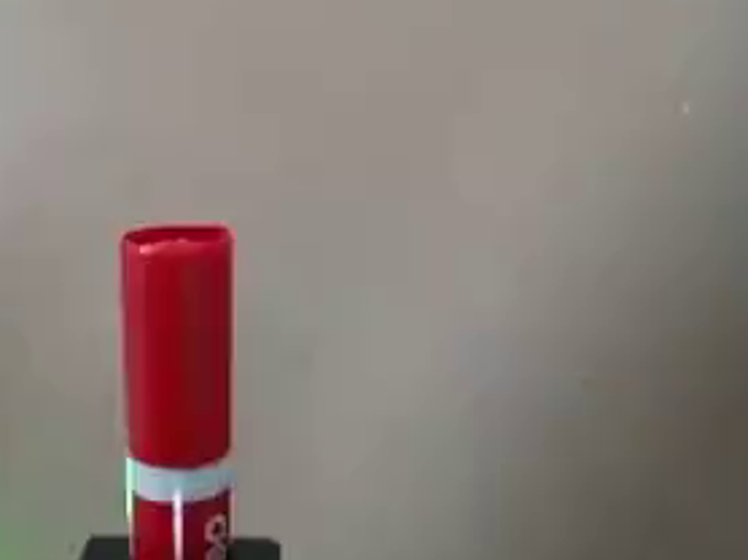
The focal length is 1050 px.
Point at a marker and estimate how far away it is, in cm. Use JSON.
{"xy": [173, 262], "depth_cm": 13.6}
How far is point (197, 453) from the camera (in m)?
0.14
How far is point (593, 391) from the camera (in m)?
0.35
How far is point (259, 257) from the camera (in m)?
0.45
